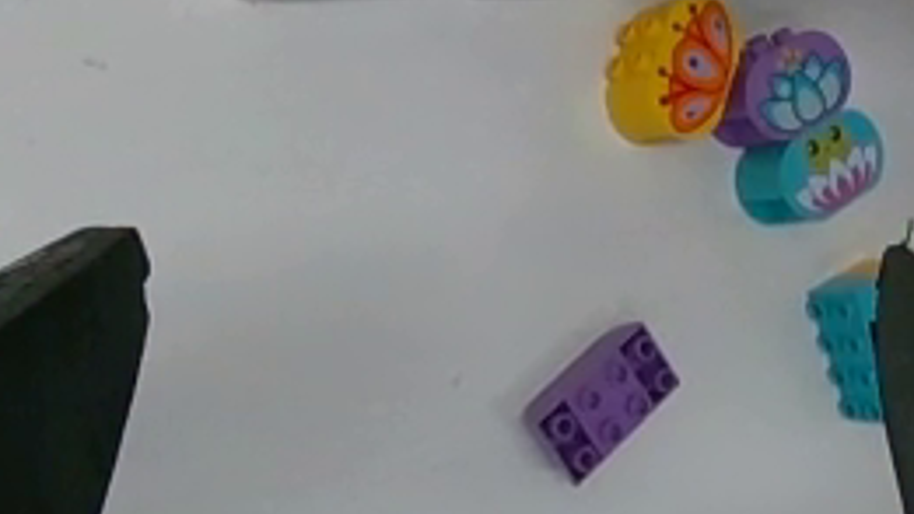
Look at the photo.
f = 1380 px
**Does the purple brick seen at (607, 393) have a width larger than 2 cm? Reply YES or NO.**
YES

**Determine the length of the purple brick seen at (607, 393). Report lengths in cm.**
Estimated 6.2 cm.

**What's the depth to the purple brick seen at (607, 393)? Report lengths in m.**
Looks like 0.537 m.

